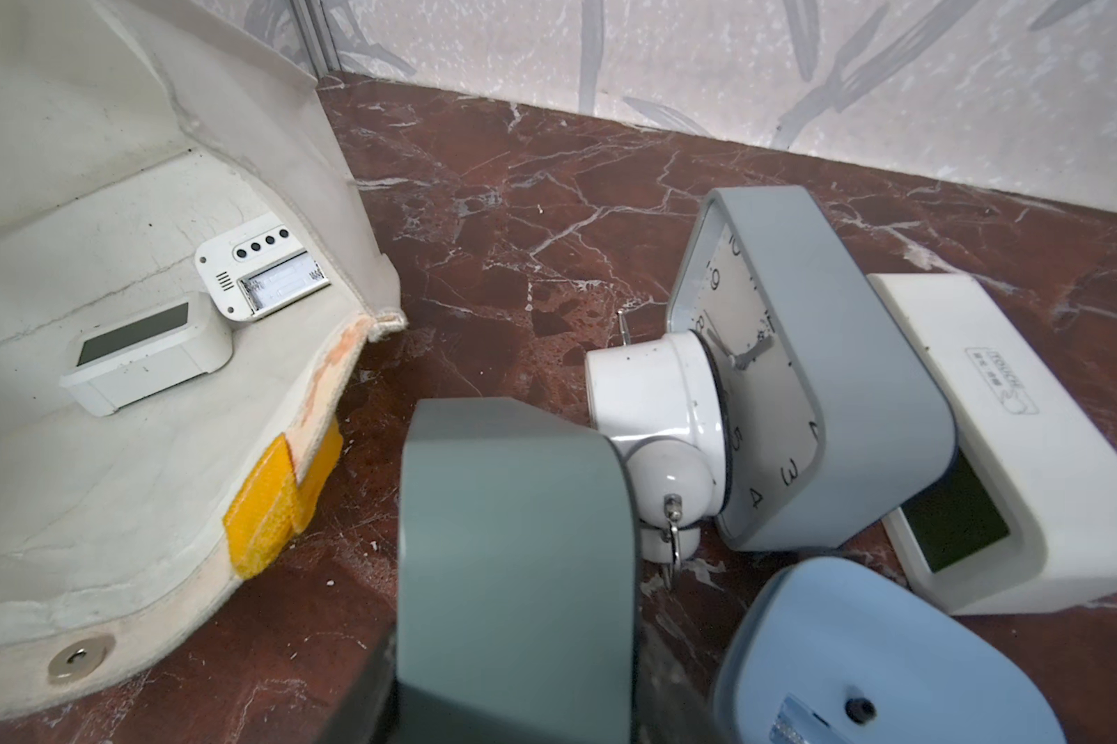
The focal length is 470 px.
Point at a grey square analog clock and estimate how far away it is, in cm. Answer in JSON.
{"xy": [800, 360], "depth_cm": 16.2}
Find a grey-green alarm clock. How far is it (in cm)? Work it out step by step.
Location: (513, 534)
Edges: (398, 593), (634, 597)
Apparent size = √((634 - 398)² + (597 - 593)²) = 236 px
Actual size ≈ 3.7 cm
Depth = focal length · actual size / apparent size = 470 · 3.7 / 236 = 7.4 cm
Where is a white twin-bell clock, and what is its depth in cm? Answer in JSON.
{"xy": [659, 404], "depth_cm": 19.0}
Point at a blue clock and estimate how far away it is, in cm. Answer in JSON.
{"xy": [873, 679], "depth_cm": 16.0}
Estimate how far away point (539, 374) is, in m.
0.30
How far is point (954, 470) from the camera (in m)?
0.19
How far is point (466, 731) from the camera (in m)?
0.07
